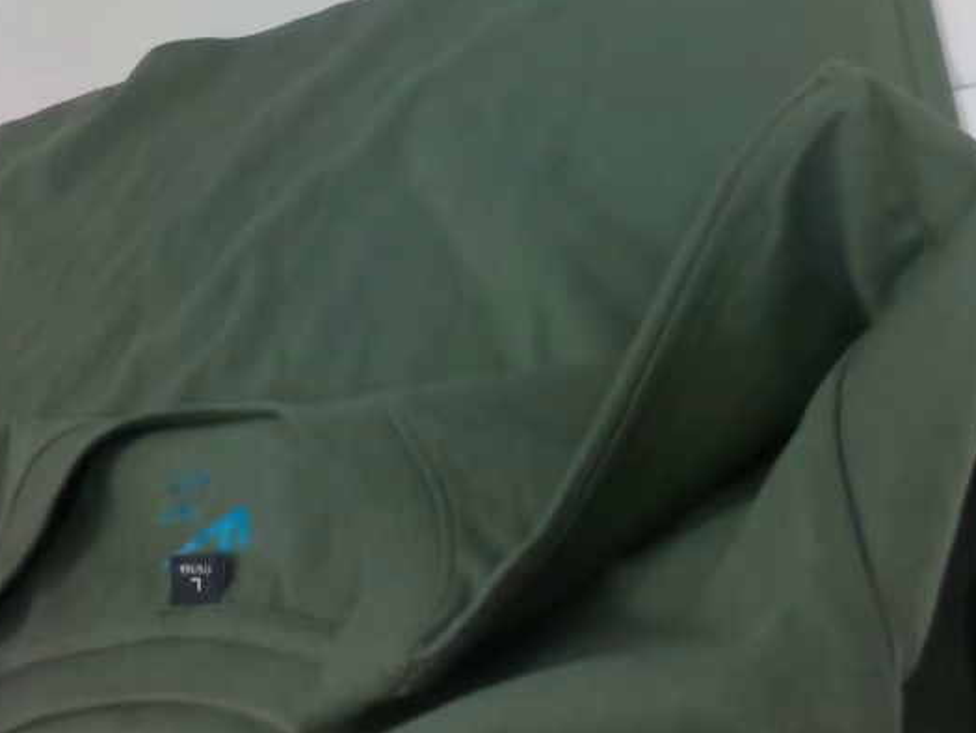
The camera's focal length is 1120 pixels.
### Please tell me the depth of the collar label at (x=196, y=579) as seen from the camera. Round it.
around 32 centimetres

